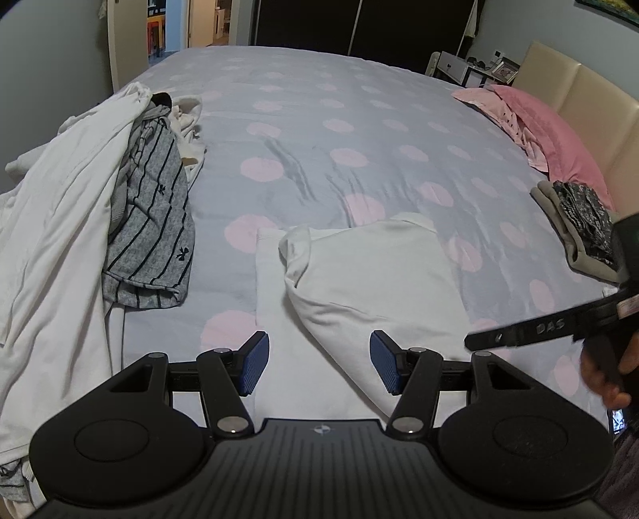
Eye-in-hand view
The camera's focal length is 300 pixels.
If I'm looking through this camera, how far away is the half-folded white garment seen at 372,272? Give it in millimetres. A rough figure will do. Answer: Around 358 millimeters.
If I'm looking through this camera, how far away is the spot at pixel 192,59? Give it in millimetres. A rough figure will do. Answer: Around 920 millimeters.
If I'm looking through this camera, how far away is the spot at pixel 436,51? Give it in millimetres. A rough figure will do. Answer: Around 1698 millimeters.
If I'm looking through this camera, how far away is the spot at pixel 109,231? Give it in millimetres. A rough figure will do. Answer: Around 274 millimeters.
If I'm looking through this camera, how far away is the spot at pixel 374,387? Give it in millimetres. A rough figure will do. Answer: Around 264 millimeters.
If I'm looking through this camera, how far away is the spot at pixel 488,465? Give it in millimetres. A rough figure will do. Answer: Around 40 millimeters.
Estimate the distance that separates the half-folded white garment seen at 372,272 and the spot at pixel 488,465. Give it in millimetres. A rough figure will do. Answer: Around 320 millimeters.
